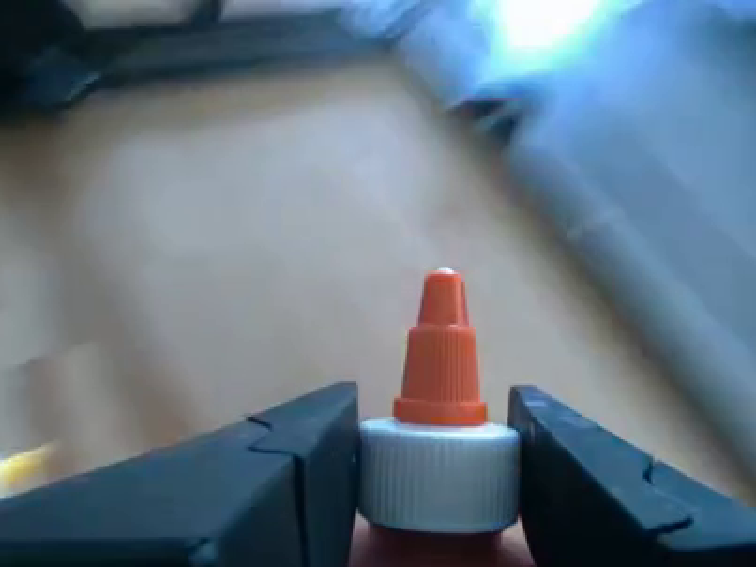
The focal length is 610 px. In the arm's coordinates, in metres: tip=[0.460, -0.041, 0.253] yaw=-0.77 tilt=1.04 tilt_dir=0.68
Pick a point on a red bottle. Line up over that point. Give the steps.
Red bottle: at (438, 459)
Where the gripper would land: (442, 409)
Gap right in the image ≈ -0.005 m
Gap up in the image ≈ -0.016 m
Image right, in the arm's axes = (cos(yaw), sin(yaw)) = (cos(-0.77), sin(-0.77)) = (0.718, -0.696)
Image up, in the arm's axes = (-sin(yaw), cos(yaw)) = (0.696, 0.718)
Move = gap right × image right + gap up × image up = -0.005 × (0.718, -0.696) + (-0.016) × (0.696, 0.718) = (-0.015, -0.008) m
Target = tip + move = (0.460, -0.041) + (-0.015, -0.008) = (0.445, -0.049) m
Length of the move = √((-0.015)² + (-0.008)²) = 0.017 m
Lined up already (within 0.02 m)? 0.017 < 0.02, so yes
